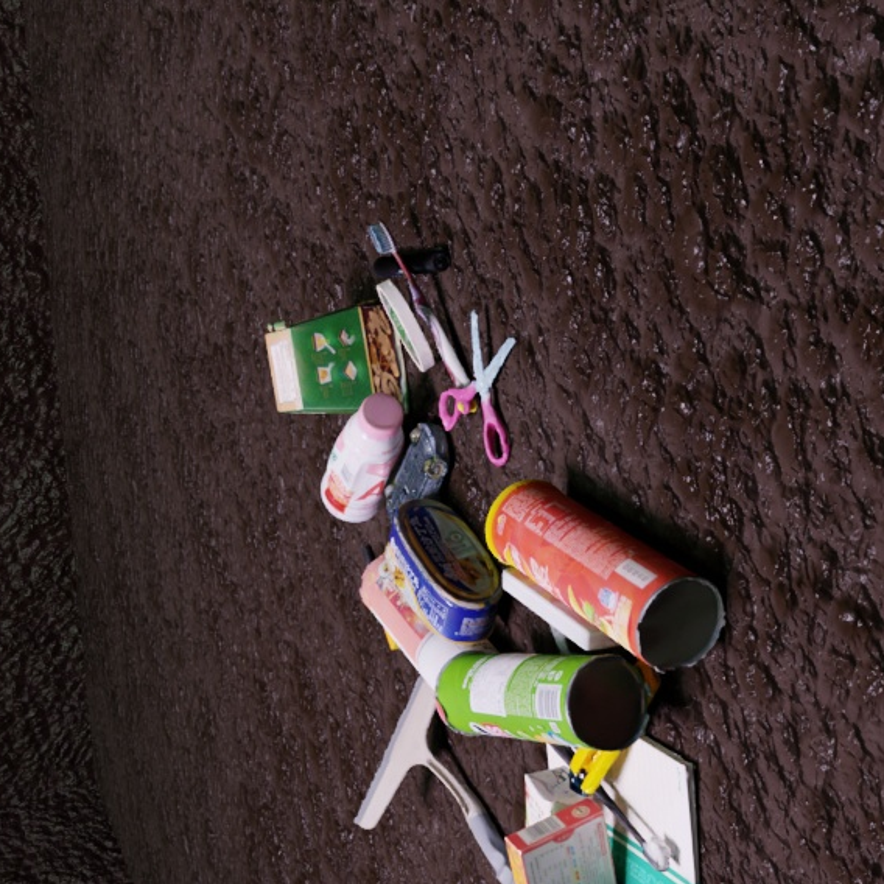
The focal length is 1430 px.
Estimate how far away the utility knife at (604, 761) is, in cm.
105.9
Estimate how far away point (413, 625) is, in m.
1.29
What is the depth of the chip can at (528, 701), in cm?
109.5
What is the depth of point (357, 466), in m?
1.34
